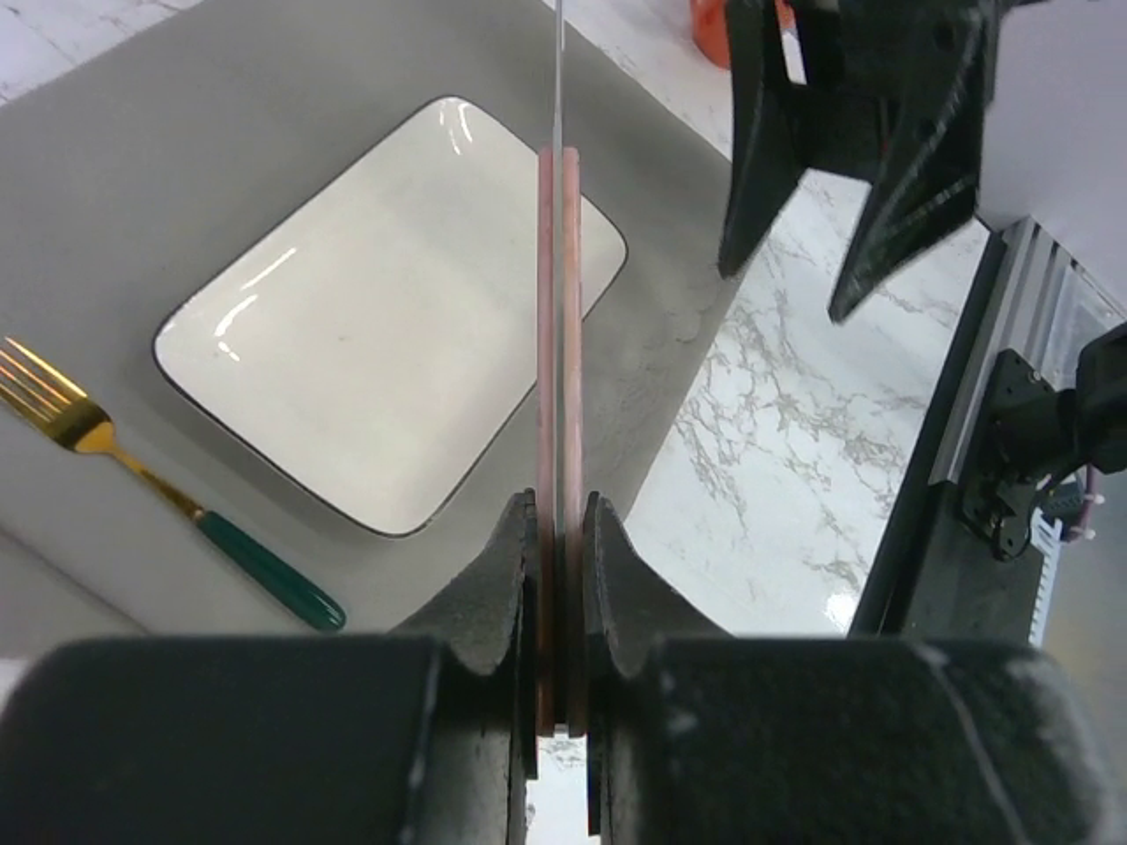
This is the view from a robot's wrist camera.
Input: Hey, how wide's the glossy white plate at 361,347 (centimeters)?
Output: Somewhere near 15.4 centimeters.
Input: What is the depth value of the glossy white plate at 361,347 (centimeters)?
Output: Somewhere near 36.8 centimeters.
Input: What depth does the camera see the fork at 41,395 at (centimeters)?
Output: Approximately 30.5 centimeters.
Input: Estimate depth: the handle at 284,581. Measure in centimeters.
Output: Roughly 31.9 centimeters from the viewpoint.
